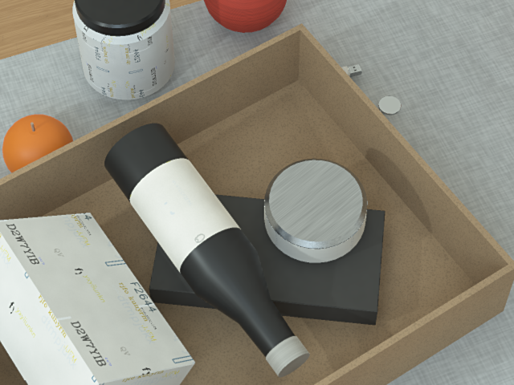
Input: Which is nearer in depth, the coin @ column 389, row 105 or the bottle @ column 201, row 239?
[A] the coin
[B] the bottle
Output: B
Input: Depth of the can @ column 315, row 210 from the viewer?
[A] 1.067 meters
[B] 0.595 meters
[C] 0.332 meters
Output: A
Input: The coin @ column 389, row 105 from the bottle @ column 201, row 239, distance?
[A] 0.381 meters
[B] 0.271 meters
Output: B
